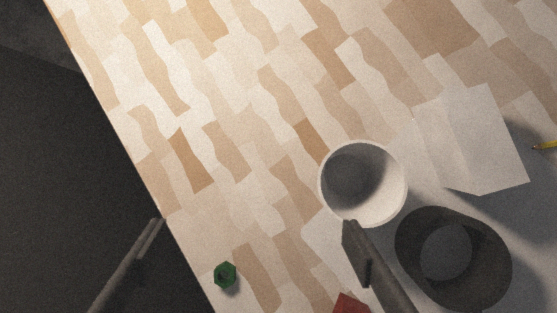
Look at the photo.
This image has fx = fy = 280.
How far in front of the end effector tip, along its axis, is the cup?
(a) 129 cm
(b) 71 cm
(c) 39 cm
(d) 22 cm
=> (d) 22 cm
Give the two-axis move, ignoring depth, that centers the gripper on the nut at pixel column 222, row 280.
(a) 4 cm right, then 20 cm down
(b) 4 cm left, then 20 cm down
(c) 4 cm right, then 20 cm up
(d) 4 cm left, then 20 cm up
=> (b) 4 cm left, then 20 cm down
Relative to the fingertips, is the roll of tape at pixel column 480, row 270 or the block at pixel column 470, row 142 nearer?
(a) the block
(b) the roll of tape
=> (a) the block
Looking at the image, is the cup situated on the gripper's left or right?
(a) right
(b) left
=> (a) right
